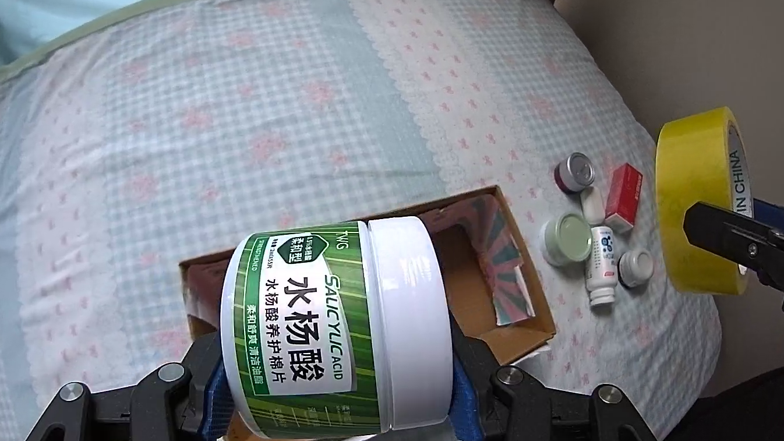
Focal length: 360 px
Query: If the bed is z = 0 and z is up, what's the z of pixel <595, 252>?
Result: It's 2.5cm up.
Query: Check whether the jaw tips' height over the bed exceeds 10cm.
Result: yes
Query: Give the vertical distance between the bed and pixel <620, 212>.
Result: Its height is 3.3cm.
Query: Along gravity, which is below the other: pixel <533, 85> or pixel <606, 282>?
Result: It's pixel <533, 85>.
